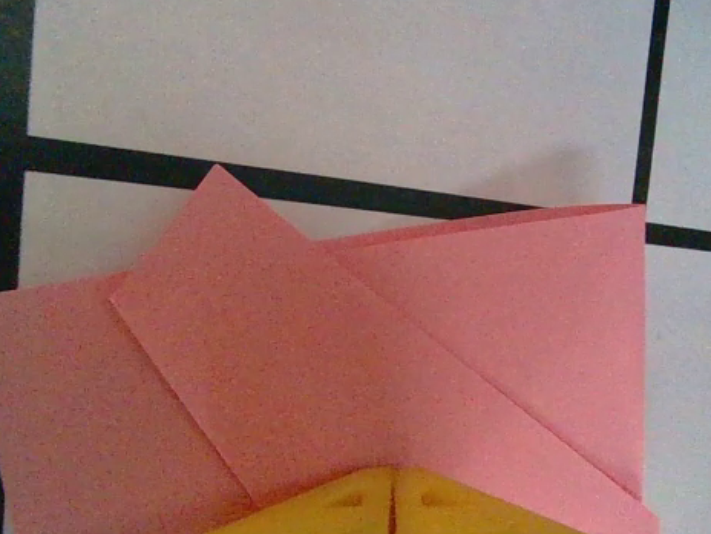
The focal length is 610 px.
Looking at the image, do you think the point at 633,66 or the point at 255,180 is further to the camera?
the point at 633,66

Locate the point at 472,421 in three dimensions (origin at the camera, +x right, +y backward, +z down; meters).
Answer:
(0.018, -0.092, 0.024)

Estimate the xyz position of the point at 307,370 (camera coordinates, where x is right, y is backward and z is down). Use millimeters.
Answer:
(-6, -83, 14)

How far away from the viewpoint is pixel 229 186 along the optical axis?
0.253 feet

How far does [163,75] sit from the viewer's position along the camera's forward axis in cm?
7.6

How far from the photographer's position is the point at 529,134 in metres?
0.10

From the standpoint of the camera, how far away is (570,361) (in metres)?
0.10

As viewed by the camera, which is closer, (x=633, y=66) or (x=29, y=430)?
(x=29, y=430)

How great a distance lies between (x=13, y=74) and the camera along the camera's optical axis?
2.73 inches

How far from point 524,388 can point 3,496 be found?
73mm

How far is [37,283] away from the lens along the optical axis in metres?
0.07

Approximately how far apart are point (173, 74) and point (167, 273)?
25 mm

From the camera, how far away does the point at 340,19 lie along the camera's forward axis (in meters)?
0.08

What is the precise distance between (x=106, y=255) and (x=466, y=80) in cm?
5.7

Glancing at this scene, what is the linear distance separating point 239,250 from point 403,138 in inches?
1.17

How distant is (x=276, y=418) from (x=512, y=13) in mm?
71

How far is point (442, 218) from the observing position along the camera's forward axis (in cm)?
9.3

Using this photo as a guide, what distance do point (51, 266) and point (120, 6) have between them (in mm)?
32

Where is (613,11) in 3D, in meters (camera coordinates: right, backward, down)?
(0.045, -0.103, -0.044)

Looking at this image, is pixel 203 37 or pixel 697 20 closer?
pixel 203 37

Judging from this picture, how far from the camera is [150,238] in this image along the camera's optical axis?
0.252 feet
